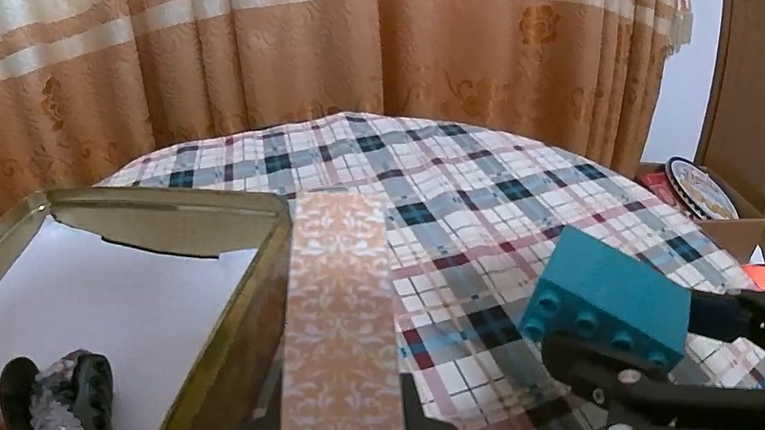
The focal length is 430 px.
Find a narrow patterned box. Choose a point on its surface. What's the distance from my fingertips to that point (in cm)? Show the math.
Where the fingertips would meet: at (344, 390), depth ≈ 13.1 cm
Narrow patterned box: at (341, 331), depth ≈ 9.6 cm
Forward = object depth - fingertip depth = 9.6 - 13.1 = -3.5 cm
Right of the fingertips ≈ 0.0 cm
Down from the fingertips ≈ -2.3 cm
Distance = √(forward² + right² + down²) = √((-3.5)² + 0.0² + (-2.3)²) = 4.2 cm
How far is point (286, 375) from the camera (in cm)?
8.9
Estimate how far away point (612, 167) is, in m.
0.734
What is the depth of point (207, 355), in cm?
13.0
